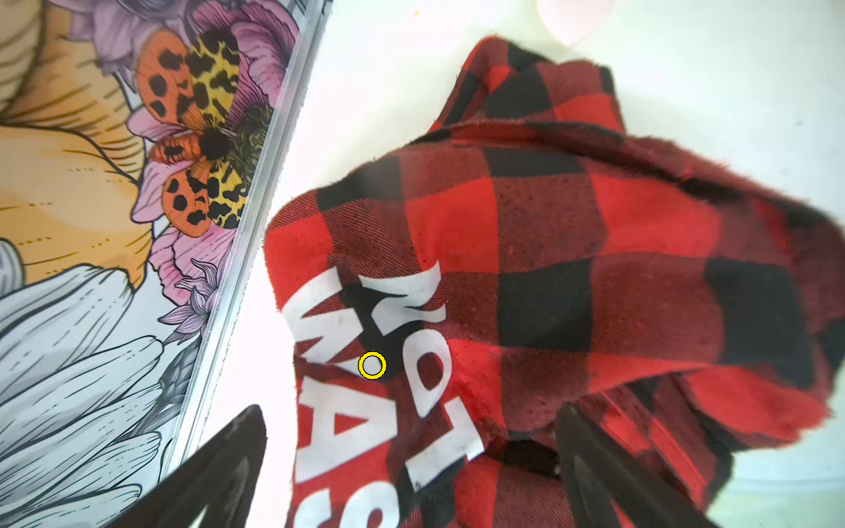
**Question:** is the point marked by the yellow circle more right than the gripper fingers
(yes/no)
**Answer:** no

